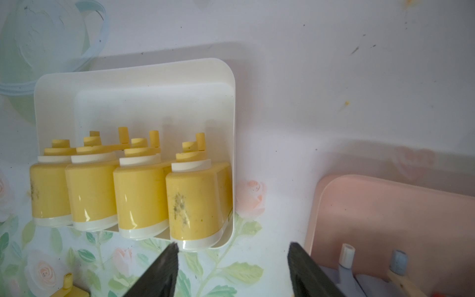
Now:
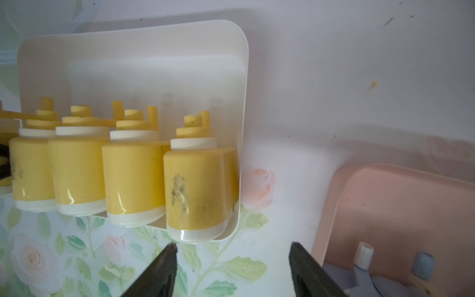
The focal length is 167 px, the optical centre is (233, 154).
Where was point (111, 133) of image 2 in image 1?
[120, 160]
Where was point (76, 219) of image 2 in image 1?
[86, 234]
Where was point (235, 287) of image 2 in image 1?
[235, 291]
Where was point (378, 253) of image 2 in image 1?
[359, 252]
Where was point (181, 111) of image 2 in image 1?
[180, 132]
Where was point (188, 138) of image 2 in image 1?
[186, 162]
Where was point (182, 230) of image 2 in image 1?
[184, 240]
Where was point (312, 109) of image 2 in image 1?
[295, 126]
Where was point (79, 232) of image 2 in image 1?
[89, 246]
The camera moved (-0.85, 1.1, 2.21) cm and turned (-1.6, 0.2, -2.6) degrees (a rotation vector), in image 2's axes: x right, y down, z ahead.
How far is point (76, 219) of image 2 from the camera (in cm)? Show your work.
In image 1: (86, 234)
Lens distortion: small, but non-square pixels can throw off triangulation
Depth ~ 25.4 cm
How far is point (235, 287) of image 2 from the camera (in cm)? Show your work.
In image 1: (235, 291)
Lens distortion: small, but non-square pixels can throw off triangulation
Depth ~ 20.9 cm
